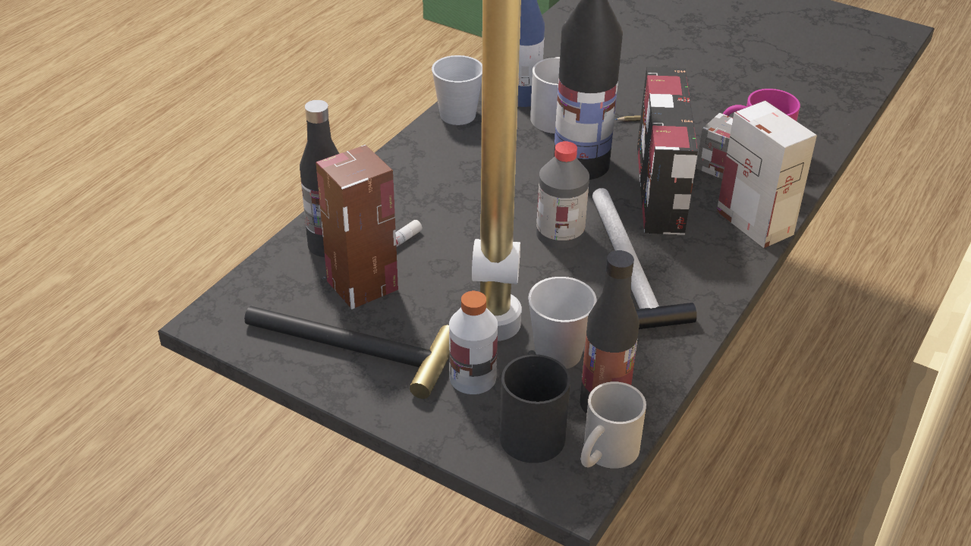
Q1. Calculate the distance from the spot at pixel (623, 128) to the mug @ (531, 420). Answer in metres. Digits only.
A1. 0.73

Q2. Tell me if the cup @ (560, 306) is nearer to the camera than 3 metres.
A2. Yep.

Q3. quick q: the mug @ (531, 420) under 0.6 metres from the cam?
A3. Nope.

Q4. The spot at pixel (487, 177) and the bottle @ (611, 329): distance, in metres? Digits only.
A4. 0.23

Q5. Pick the farther one: the spot at pixel (892, 392) or the bottle @ (611, 329).
A5. spot at pixel (892, 392)

Q6. Which object, the spot at pixel (487, 177) or the spot at pixel (557, 23), has more distance to the camera?
A6. spot at pixel (557, 23)

Q7. How much is the distance from the spot at pixel (217, 377) to the cup @ (560, 306), in metres? Digits only.
A7. 1.13

